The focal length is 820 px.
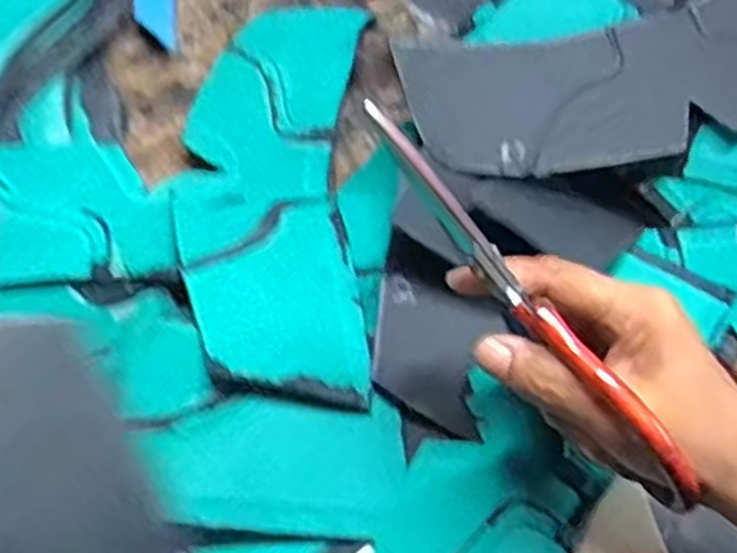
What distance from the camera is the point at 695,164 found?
1.506 ft

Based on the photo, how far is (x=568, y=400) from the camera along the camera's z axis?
0.302m

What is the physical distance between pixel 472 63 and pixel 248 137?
14.0 cm

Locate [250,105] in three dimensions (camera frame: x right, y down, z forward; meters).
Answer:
(-0.072, -0.104, 0.508)

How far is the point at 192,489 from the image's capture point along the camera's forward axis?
0.359 m

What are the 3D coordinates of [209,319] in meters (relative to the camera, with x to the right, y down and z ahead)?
(-0.072, 0.020, 0.381)

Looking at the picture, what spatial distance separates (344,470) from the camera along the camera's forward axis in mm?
379

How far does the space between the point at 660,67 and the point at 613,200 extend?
8.2 cm

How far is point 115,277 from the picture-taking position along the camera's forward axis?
0.435 meters

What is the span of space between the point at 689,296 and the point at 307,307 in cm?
20.3

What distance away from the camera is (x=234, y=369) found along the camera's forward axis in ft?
1.200

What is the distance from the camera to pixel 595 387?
295 millimetres

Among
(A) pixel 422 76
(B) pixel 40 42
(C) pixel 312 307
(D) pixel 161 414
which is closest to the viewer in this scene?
(D) pixel 161 414

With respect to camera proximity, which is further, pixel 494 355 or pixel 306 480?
pixel 306 480

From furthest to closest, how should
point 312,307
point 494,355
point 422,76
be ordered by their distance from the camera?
point 422,76
point 312,307
point 494,355

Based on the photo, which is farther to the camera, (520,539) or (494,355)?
(520,539)

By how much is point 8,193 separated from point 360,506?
0.800 ft

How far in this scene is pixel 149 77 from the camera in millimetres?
562

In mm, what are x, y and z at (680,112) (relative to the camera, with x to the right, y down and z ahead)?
(175, -92, 455)

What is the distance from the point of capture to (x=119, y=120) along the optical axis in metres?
0.526

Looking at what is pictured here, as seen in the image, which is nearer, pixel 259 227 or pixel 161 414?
pixel 161 414

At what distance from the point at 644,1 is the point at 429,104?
0.500ft

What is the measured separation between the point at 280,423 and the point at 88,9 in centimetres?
32.3
